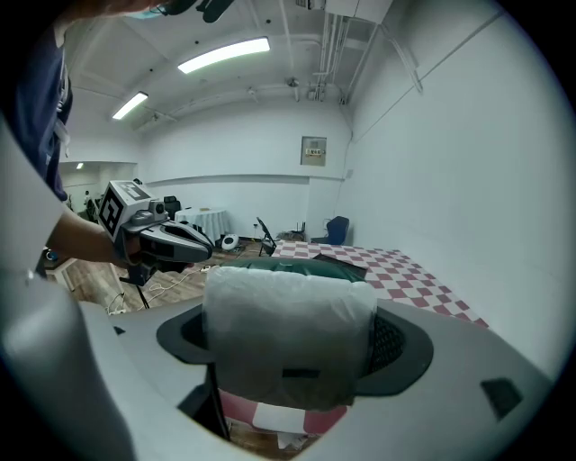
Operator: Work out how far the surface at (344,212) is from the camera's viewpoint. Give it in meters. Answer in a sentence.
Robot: From the viewpoint of this photo, the surface at (344,212) is 2.41 m away.
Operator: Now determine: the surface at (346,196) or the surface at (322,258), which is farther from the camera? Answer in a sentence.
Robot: Comparing the surface at (346,196) with the surface at (322,258), the object at greater depth is the surface at (346,196).
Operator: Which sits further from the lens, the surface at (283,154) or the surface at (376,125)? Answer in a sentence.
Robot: From the camera's viewpoint, the farther of the surface at (376,125) and the surface at (283,154) is the surface at (283,154).
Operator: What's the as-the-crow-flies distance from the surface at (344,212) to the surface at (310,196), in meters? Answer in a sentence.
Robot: Going straight from the surface at (344,212) to the surface at (310,196) covers 0.71 m.
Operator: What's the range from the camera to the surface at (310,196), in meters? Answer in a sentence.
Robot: From where the picture was taken, the surface at (310,196) is about 2.59 m away.
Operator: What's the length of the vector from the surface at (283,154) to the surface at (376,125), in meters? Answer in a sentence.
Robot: In the real scene, the surface at (283,154) and the surface at (376,125) are separated by 1.65 m, point to point.
